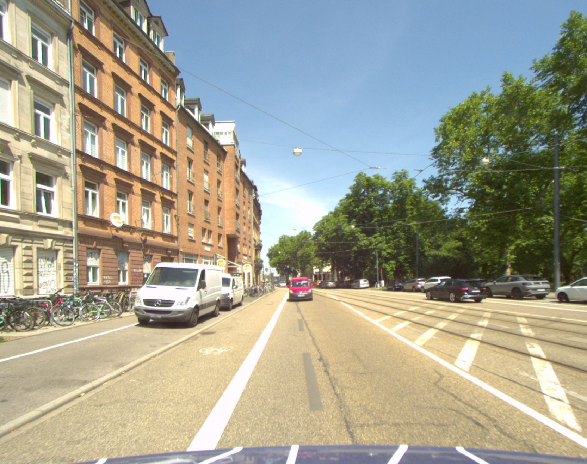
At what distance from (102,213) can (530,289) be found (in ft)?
86.5

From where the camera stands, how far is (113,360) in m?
6.74

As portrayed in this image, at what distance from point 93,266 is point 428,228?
3596cm

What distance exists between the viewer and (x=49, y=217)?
1586 cm

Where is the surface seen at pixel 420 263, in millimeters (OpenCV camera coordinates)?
(17929, 4537, 44857)

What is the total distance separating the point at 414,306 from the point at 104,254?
707 inches

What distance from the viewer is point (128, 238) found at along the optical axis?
66.0ft

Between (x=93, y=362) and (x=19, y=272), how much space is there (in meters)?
10.5

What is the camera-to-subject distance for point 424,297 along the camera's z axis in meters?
27.4

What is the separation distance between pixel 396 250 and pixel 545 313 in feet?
130

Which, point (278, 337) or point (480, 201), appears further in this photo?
point (480, 201)

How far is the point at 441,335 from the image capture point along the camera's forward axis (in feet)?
29.3

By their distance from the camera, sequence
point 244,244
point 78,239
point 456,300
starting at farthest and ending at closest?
point 244,244
point 456,300
point 78,239

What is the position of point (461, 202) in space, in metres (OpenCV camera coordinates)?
(20.37, -3.34, 39.84)

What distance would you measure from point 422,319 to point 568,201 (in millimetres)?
32622

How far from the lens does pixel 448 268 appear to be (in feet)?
132

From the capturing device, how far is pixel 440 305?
19102 mm

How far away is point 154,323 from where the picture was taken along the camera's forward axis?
10.1 m

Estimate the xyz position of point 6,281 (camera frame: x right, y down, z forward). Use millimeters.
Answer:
(-12118, 2127, 13446)

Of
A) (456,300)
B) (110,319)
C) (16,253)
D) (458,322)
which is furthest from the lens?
(456,300)

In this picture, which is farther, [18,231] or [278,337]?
[18,231]

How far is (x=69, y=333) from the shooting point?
9.80 m

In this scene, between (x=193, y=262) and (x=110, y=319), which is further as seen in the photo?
(x=193, y=262)
